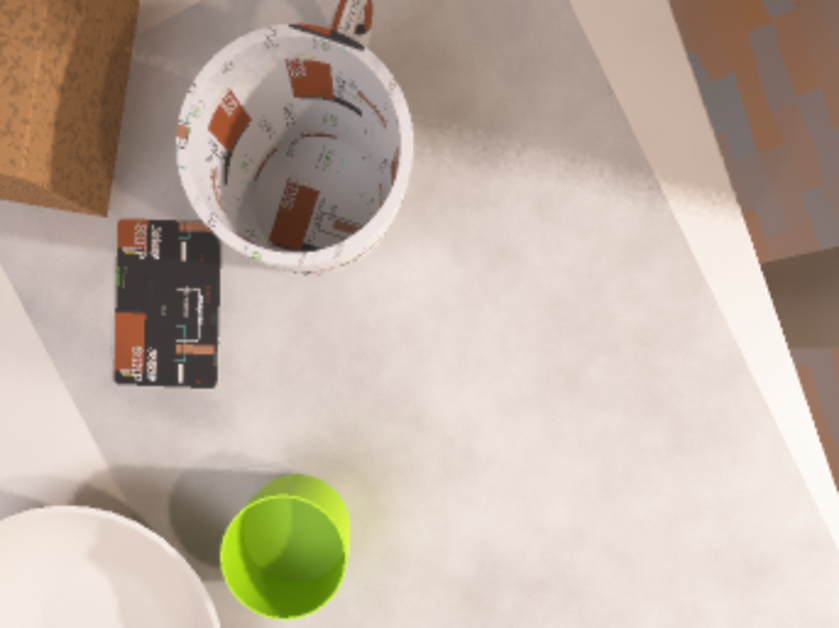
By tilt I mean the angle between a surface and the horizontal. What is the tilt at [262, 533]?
0 degrees
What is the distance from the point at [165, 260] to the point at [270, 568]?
168 mm
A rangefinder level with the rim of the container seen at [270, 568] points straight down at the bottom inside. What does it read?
42 mm
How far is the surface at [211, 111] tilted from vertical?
2 degrees
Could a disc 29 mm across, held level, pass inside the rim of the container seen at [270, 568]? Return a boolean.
true
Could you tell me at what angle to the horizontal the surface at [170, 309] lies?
0 degrees
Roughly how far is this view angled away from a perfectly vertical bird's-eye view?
5 degrees
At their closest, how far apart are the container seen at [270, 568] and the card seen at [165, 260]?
57 mm
